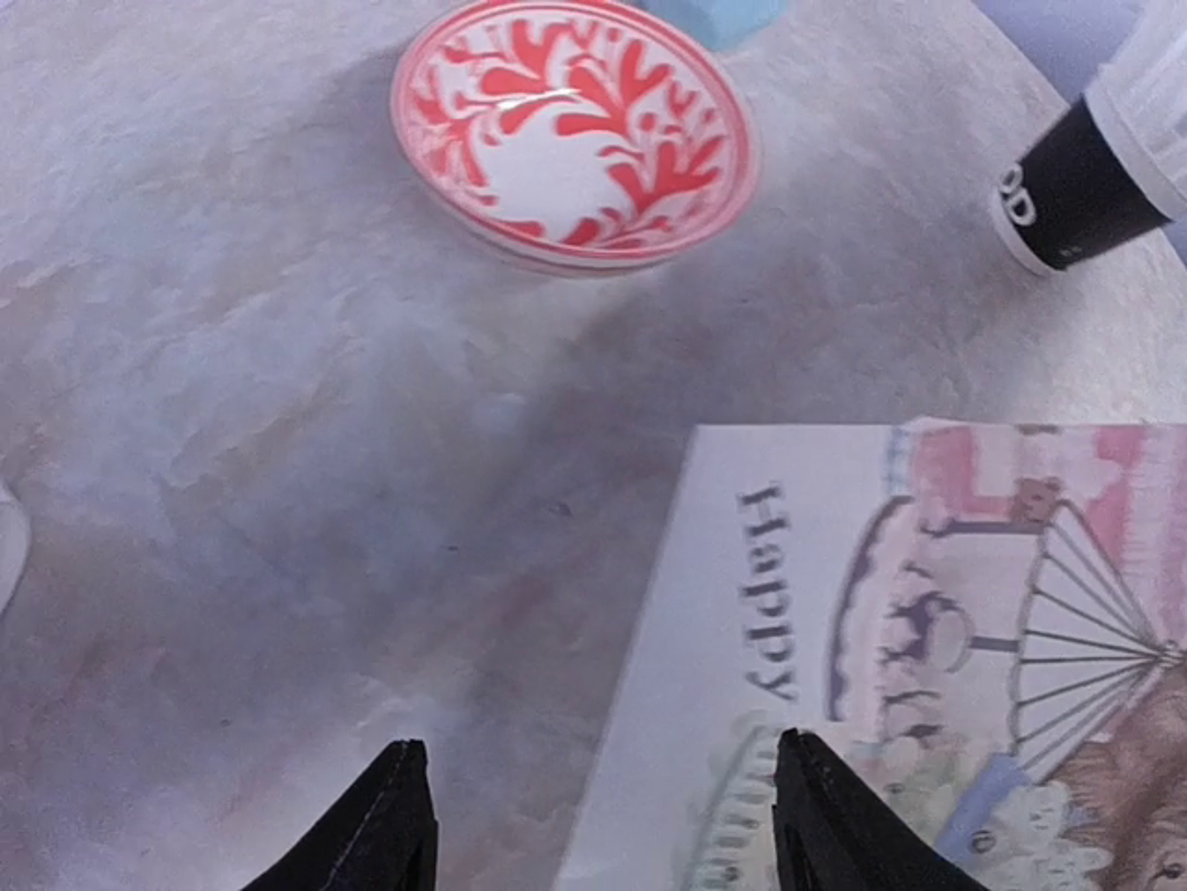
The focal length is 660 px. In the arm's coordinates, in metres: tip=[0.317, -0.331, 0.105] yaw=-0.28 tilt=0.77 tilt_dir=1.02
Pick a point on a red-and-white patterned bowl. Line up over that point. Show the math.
Red-and-white patterned bowl: pixel (575, 129)
Going straight down, the gripper lands at: (522, 707)
Offset right in the picture ≈ 0.015 m
Offset up in the picture ≈ 0.199 m
Picture right, in the arm's axes = (cos(yaw), sin(yaw)) = (cos(-0.28), sin(-0.28)) = (0.961, -0.276)
Picture up, in the arm's axes = (-sin(yaw), cos(yaw)) = (0.276, 0.961)
Move = offset right * picture right + offset up * picture up = 0.015 * (0.961, -0.276) + 0.199 * (0.276, 0.961) = (0.069, 0.187) m
Target = tip + move = (0.317, -0.331) + (0.069, 0.187) = (0.386, -0.144) m
Length of the move = sqrt(0.069^2 + 0.187^2) = 0.199 m
Lined up to begin with (within 0.02 m)? 0.199 >= 0.02, so no
